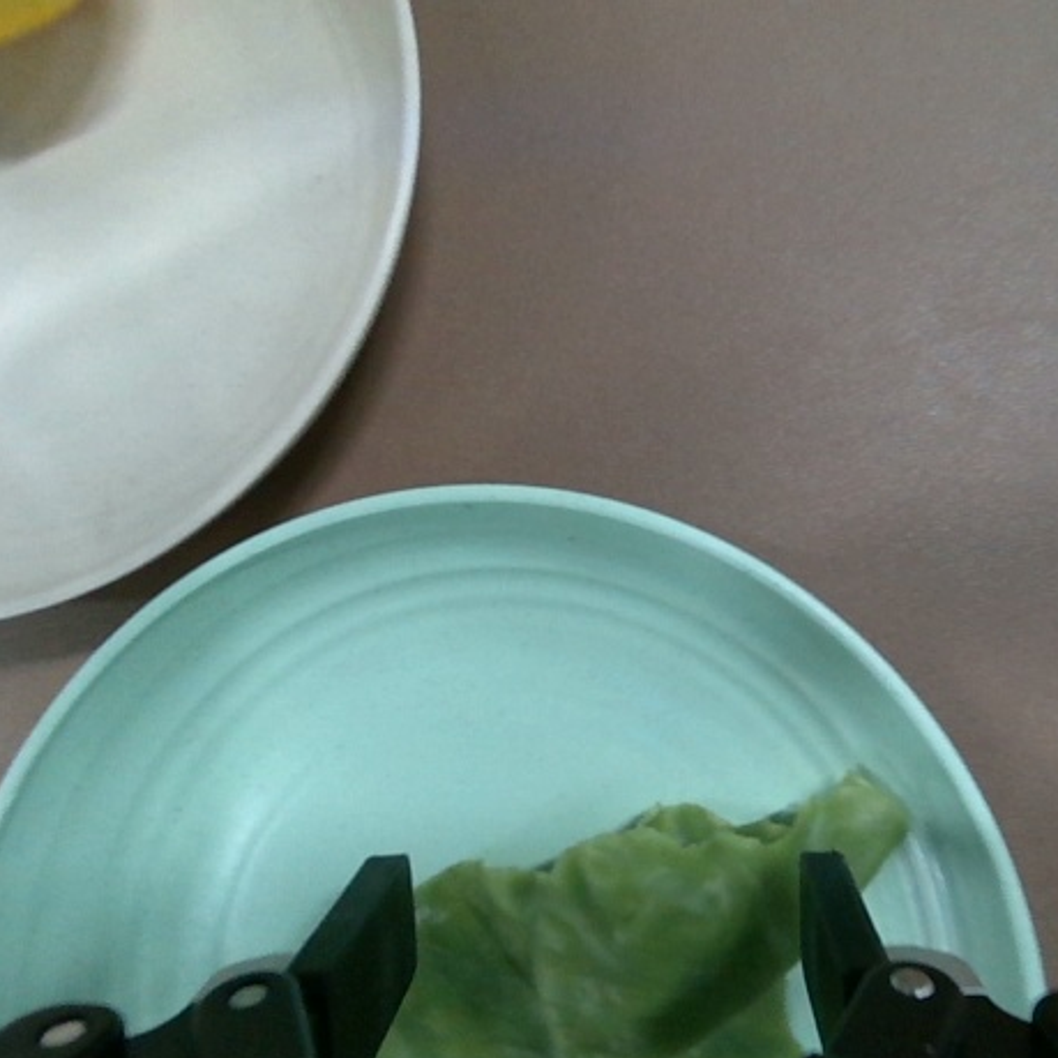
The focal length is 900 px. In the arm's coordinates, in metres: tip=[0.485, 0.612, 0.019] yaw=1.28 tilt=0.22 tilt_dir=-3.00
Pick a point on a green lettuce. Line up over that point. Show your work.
Green lettuce: pixel (609, 973)
Spot straight below the gripper: (606, 881)
Error right in the image ≈ 0.003 m
Error up in the image ≈ -0.013 m
Image right, in the arm's axes = (cos(yaw), sin(yaw)) = (cos(1.28), sin(1.28)) = (0.287, 0.958)
Image up, in the arm's axes = (-sin(yaw), cos(yaw)) = (-0.958, 0.287)
Move = error right × image right + error up × image up = 0.003 × (0.287, 0.958) + (-0.013) × (-0.958, 0.287) = (0.013, -0.001) m
New position = tip + move = (0.485, 0.612) + (0.013, -0.001) = (0.498, 0.611) m
Distance to move = √(0.013² + (-0.001)²) = 0.013 m
Already lined up (within 0.02 m)? 0.013 < 0.02, so yes
